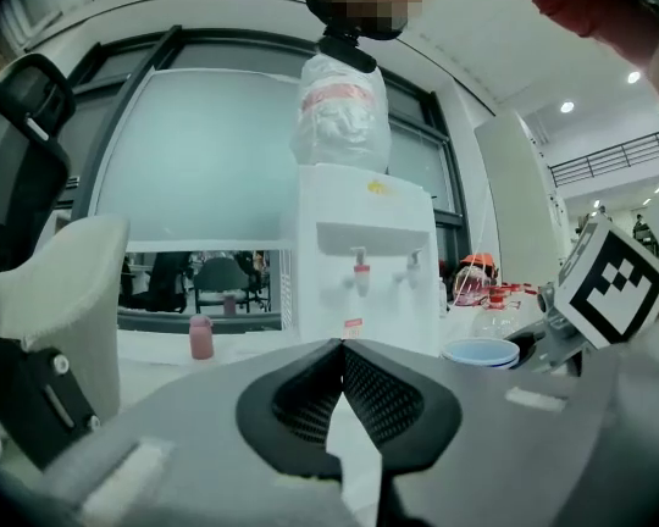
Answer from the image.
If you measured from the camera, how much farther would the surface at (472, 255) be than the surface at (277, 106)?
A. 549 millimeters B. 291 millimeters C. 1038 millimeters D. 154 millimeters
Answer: B
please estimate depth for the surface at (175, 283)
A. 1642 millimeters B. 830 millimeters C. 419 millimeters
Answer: B
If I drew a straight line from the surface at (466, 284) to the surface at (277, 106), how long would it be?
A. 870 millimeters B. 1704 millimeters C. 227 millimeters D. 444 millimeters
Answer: B
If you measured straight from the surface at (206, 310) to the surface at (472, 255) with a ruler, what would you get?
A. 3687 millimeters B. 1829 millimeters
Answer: B
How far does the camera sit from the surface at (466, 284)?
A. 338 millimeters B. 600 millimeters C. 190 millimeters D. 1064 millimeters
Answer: D
